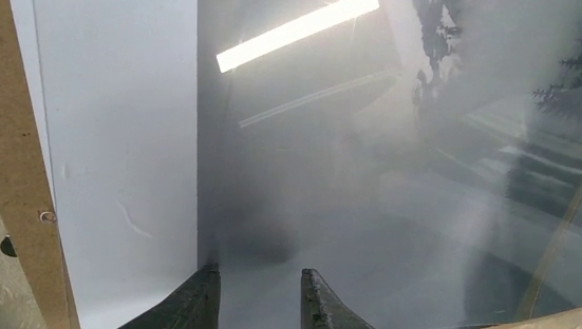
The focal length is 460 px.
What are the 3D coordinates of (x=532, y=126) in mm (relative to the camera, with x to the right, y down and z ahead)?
(82, -13, 155)

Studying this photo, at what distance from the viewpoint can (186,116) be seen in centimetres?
11.5

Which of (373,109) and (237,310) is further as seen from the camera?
(237,310)

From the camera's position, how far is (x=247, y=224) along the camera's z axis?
5.51 inches

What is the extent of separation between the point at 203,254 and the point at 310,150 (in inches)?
1.86

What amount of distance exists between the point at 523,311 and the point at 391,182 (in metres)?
0.135

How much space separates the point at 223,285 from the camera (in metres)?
0.151

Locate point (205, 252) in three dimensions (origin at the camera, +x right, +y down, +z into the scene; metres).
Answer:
(-0.027, 0.028, 0.141)

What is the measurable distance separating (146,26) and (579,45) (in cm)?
12.7

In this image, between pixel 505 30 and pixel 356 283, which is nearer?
pixel 505 30

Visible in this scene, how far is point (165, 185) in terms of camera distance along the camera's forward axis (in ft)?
0.406

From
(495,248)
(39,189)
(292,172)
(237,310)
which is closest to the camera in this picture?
(39,189)

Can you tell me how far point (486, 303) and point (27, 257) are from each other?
0.192 metres

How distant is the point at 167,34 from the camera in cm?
10.4

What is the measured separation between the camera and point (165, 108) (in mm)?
112

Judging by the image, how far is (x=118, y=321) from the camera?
145mm

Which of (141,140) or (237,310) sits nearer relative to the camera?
(141,140)

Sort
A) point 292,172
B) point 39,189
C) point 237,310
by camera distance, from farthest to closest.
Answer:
1. point 237,310
2. point 292,172
3. point 39,189

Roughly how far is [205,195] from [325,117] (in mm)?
41

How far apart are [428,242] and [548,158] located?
5.3 centimetres

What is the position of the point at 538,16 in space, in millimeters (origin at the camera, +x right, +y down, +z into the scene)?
(70, -42, 132)

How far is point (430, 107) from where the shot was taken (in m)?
0.137

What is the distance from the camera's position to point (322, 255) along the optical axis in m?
0.158
